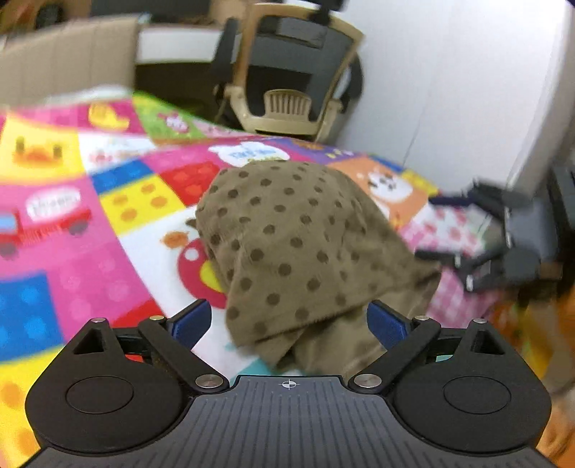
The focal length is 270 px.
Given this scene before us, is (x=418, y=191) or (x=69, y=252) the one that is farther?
(x=418, y=191)

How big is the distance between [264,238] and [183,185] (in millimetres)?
205

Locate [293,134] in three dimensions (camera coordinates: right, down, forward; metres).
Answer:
(0.018, -0.410, 1.000)

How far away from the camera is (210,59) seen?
3.275 feet

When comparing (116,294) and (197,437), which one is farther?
(116,294)

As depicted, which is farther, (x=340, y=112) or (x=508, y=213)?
(x=340, y=112)

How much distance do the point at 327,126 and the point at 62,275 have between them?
41.64 inches

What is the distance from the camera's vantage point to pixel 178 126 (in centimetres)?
68.2

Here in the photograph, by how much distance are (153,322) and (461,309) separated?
0.336m

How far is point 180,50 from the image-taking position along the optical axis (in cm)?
91.0

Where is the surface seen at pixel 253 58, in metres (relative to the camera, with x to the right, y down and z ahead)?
(-0.124, -0.645, 0.799)

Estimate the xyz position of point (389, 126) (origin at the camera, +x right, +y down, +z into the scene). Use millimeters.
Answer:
(382, -427, 906)

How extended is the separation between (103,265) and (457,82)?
95.6 centimetres

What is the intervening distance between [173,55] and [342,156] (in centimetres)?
95.8

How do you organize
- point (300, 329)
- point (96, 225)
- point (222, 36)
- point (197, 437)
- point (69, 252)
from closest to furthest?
point (197, 437) → point (300, 329) → point (69, 252) → point (96, 225) → point (222, 36)

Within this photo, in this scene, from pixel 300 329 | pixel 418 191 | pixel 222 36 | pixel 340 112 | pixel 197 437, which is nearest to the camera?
pixel 197 437

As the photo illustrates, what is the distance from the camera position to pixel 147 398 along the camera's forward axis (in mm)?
50

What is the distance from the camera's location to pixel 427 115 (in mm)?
743

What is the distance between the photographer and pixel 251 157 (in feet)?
1.503

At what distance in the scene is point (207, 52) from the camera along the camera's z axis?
0.968 m

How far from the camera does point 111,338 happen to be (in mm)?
72

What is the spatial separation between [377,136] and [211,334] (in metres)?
0.993

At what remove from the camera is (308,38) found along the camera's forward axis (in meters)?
0.762
